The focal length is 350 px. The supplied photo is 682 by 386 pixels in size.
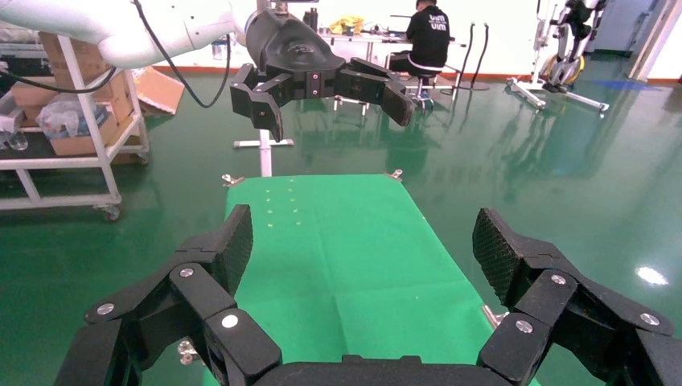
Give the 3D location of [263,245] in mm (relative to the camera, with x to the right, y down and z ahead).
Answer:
(-209, 128, 917)

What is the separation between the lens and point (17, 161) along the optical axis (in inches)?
70.45

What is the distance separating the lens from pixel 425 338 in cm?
69.4

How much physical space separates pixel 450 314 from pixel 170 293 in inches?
28.94

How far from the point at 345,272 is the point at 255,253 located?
0.236m

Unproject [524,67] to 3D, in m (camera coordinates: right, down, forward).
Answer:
(2.466, -1.753, 4.734)

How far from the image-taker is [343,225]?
3.251ft

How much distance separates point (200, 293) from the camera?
9.2 cm

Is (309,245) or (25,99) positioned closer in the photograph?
(309,245)

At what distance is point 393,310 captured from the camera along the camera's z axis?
0.752 metres

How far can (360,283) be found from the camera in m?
0.812

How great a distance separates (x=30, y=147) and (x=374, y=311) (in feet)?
7.138

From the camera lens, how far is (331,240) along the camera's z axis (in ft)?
3.087

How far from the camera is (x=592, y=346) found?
9.4 centimetres

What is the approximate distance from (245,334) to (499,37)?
528.2 centimetres

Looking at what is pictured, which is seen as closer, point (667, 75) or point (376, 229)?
point (376, 229)

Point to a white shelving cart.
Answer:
[76,162]
